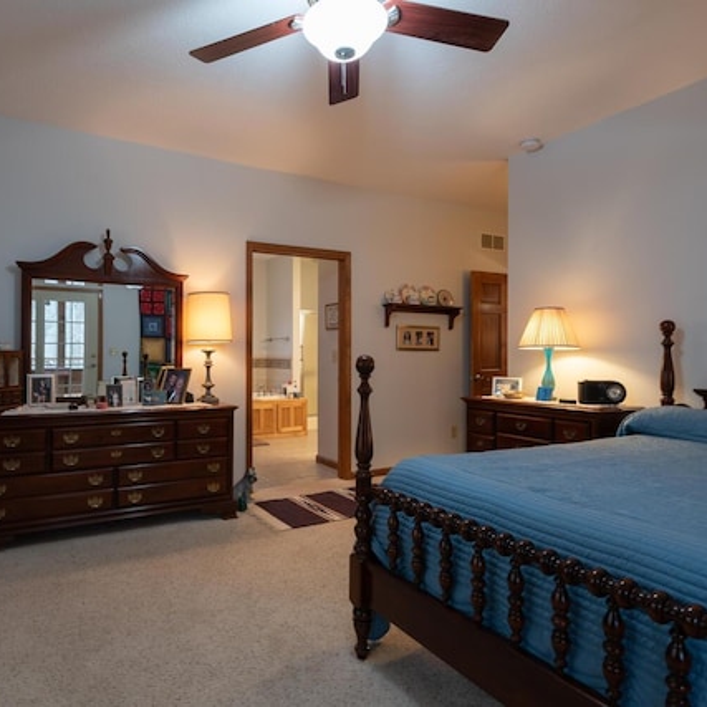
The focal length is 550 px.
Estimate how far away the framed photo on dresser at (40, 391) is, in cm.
339.1
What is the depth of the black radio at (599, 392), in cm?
322.3
